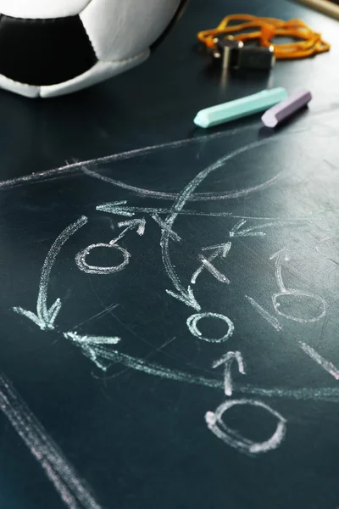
Out of the orange cord and the chalk piece at (240, 108), closest to the camera is the chalk piece.
The chalk piece at (240, 108) is approximately 1.2 centimeters in width.
The purple chalk stick at (286, 108) is roughly 1.1 centimeters across.
Judging from the image, the orange cord is about 10.9 centimeters long.
Looking through the camera, the purple chalk stick at (286, 108) is about 79.2 centimeters away.
